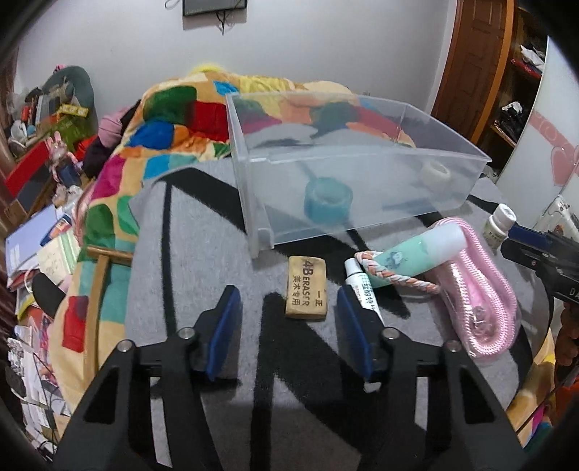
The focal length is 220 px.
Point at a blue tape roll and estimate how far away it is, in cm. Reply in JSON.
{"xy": [328, 201], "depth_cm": 13.9}
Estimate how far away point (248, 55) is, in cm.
114.5
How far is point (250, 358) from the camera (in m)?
0.107
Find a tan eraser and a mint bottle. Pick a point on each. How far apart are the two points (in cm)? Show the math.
Tan eraser: at (307, 288), depth: about 12.8 cm
Mint bottle: at (420, 254), depth: about 11.9 cm
Difference in the image plane: about 7.2 cm
Depth difference = 12.8 - 11.9 = 0.9 cm
Distance = sqrt(difference in the image plane^2 + depth difference^2) = sqrt(7.2^2 + 0.9^2) = 7.3 cm
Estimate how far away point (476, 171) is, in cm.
16.5
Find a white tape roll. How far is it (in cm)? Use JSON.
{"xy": [436, 174], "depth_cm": 14.8}
